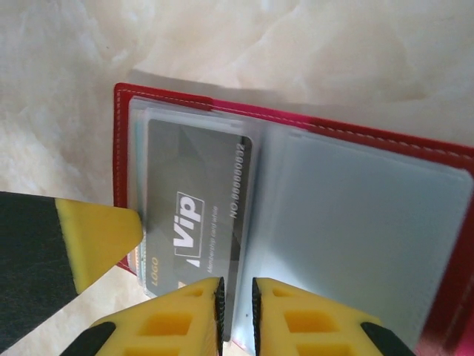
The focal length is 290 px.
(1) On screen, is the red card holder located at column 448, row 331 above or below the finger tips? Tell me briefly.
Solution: In the picture, the red card holder located at column 448, row 331 is below the finger tips.
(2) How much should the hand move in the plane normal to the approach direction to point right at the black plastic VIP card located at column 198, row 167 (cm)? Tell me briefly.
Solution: Shift 1.6 cm left and 2.8 cm up.
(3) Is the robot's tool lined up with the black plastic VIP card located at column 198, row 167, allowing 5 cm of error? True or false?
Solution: true
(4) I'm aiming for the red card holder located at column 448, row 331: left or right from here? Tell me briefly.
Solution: Right, that's it.
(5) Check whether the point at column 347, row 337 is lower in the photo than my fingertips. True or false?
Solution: True.
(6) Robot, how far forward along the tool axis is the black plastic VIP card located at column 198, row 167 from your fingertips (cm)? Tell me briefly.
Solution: Approximately 3.6 cm.
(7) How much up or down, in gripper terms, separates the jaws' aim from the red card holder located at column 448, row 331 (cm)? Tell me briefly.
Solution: 0.4 cm down in the wrist view.
